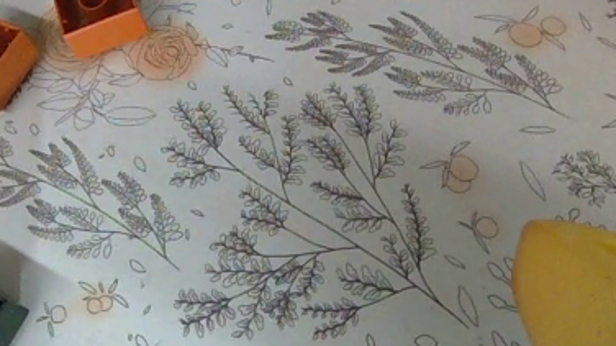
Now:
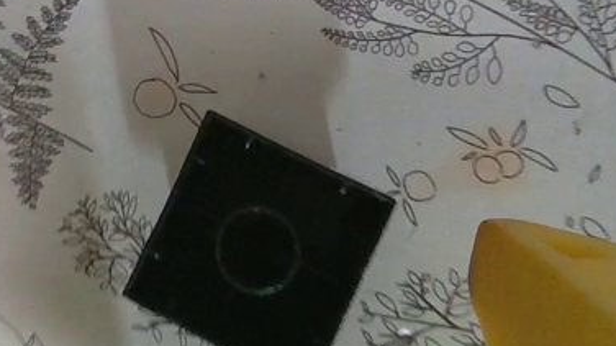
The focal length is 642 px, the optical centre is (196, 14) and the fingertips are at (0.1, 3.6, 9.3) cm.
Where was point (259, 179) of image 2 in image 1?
out of view
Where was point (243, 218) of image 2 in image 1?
out of view
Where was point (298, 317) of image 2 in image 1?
out of view
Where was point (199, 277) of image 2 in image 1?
out of view
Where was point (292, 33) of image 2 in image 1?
[14, 227]
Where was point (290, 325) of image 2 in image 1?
out of view
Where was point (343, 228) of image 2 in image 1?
out of view
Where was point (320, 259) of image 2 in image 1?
out of view
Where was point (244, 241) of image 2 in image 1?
out of view
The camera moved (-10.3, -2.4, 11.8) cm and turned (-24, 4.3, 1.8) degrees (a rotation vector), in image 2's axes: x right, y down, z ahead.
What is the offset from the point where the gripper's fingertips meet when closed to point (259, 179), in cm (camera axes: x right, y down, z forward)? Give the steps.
Match in image 1: out of view, so can't triangulate
Depth ~ 9.9 cm
Right of the camera = (x - centre x) * depth / focal length = (259 - 196) * 9.9 / 642 = 1.0 cm
Down from the camera = (y - centre y) * depth / focal length = (179 - 14) * 9.9 / 642 = 2.5 cm
From the fingertips = (right, down, depth) - fingertips = (1.0, 2.5, 9.9) - (0.1, 3.6, 9.3) = (0.9, -1.1, 0.6) cm
Between the fingers? maybe
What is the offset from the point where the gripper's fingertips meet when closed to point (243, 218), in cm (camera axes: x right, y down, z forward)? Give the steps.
Match in image 1: out of view, so can't triangulate
Depth ~ 9.9 cm
Right of the camera = (x - centre x) * depth / focal length = (243 - 196) * 9.9 / 642 = 0.7 cm
Down from the camera = (y - centre y) * depth / focal length = (218 - 14) * 9.9 / 642 = 3.1 cm
From the fingertips = (right, down, depth) - fingertips = (0.7, 3.1, 9.9) - (0.1, 3.6, 9.3) = (0.6, -0.5, 0.6) cm
Between the fingers? maybe
